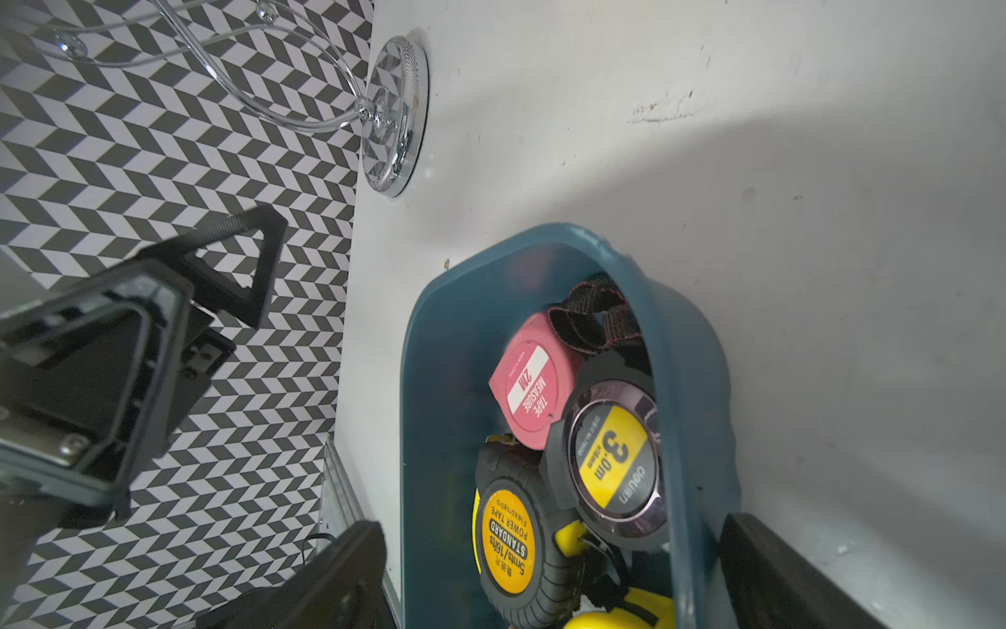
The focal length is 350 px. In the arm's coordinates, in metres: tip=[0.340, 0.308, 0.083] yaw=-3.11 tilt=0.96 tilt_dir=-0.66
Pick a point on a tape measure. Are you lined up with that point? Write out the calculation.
Tape measure: pixel (615, 463)
Going straight down, the gripper lands at: (623, 492)
Offset right in the image ≈ -0.004 m
Offset up in the image ≈ 0.008 m
Image right, in the arm's axes = (cos(yaw), sin(yaw)) = (cos(-3.11), sin(-3.11)) = (-1.000, -0.032)
Image up, in the arm's axes = (-sin(yaw), cos(yaw)) = (0.032, -1.000)
Move = offset right × image right + offset up × image up = -0.004 × (-1.000, -0.032) + 0.008 × (0.032, -1.000) = (0.004, -0.008) m
New position = tip + move = (0.340, 0.308) + (0.004, -0.008) = (0.344, 0.300) m
Distance to move = √(0.004² + (-0.008)²) = 0.009 m
Lined up (within 0.02 m)? 0.009 < 0.02, so yes
